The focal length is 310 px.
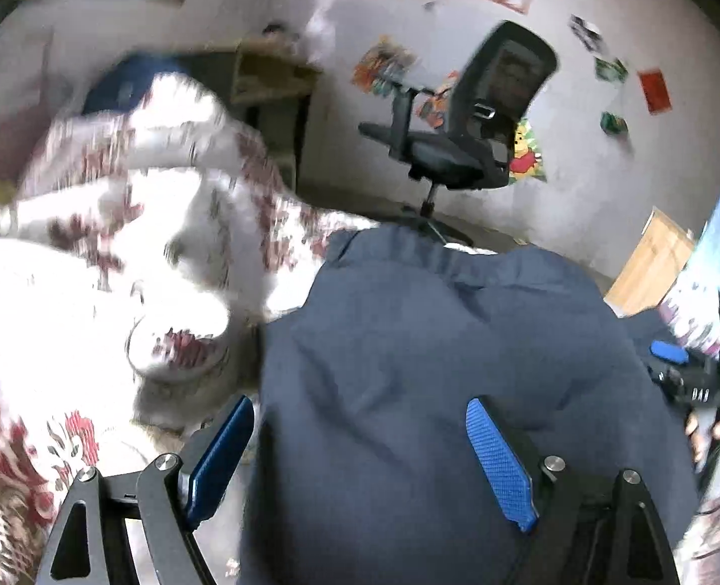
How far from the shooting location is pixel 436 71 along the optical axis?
51.00 inches

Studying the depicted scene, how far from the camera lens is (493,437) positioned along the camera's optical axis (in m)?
0.085

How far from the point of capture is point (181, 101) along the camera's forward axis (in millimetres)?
384

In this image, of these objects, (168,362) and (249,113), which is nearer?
(168,362)

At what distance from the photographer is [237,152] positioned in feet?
1.321

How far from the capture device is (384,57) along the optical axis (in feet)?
4.173

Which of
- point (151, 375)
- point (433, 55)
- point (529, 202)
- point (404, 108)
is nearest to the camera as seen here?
point (151, 375)

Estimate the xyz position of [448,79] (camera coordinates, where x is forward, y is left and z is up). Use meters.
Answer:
(1.312, -0.475, 1.154)

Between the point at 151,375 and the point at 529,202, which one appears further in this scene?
the point at 529,202

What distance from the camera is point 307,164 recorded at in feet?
5.537

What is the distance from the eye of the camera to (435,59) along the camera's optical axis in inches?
49.29

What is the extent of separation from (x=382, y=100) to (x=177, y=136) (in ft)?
4.670

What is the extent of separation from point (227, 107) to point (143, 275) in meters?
0.565

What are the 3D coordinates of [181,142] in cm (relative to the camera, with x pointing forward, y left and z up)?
(33.2, 24.0, 21.0)

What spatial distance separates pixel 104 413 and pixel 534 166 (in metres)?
2.050

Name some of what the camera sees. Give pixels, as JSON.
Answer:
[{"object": "wooden cabinet", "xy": [650, 268]}, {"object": "dark navy padded jacket", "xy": [429, 328]}]

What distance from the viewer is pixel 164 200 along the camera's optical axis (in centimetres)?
26.5

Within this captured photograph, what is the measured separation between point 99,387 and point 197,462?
0.124 m
